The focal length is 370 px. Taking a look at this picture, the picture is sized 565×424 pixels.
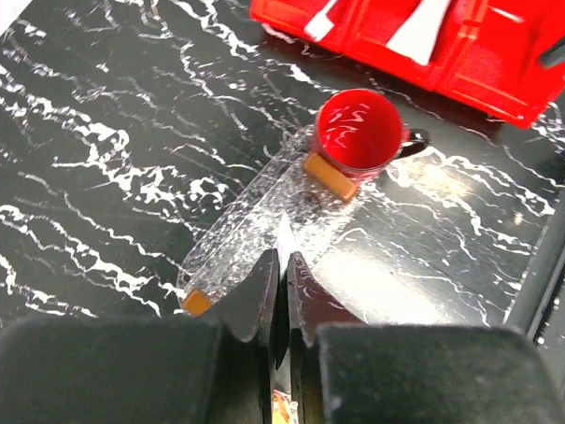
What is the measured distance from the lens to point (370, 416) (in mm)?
31

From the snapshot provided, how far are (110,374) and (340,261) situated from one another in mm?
398

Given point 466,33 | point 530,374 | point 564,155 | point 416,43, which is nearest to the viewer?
point 530,374

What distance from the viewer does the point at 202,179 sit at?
0.431 meters

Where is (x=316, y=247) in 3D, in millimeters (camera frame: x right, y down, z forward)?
(32, 34, 351)

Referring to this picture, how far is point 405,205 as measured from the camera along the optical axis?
43.4cm

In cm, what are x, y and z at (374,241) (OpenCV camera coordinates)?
(10.7, 3.4, 42.4)

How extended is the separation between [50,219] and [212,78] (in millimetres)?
253

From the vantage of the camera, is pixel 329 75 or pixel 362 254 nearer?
pixel 362 254

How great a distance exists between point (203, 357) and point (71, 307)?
0.436 meters

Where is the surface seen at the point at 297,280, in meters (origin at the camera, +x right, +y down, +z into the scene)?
(0.004, 0.020, 0.106)

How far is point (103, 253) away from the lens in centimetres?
41.1

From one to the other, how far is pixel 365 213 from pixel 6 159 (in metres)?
0.428

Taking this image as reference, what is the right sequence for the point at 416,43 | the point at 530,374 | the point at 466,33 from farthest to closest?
the point at 416,43 > the point at 466,33 > the point at 530,374

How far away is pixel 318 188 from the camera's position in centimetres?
35.8

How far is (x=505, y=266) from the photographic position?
0.425 metres

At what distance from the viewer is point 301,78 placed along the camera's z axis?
18.09 inches

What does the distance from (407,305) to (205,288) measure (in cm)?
22.9

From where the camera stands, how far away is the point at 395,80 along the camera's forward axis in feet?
1.522

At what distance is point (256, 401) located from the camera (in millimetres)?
66

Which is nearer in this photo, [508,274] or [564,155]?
[508,274]

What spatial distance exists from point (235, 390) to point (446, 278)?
1.370 ft

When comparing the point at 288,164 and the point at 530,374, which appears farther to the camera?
the point at 288,164
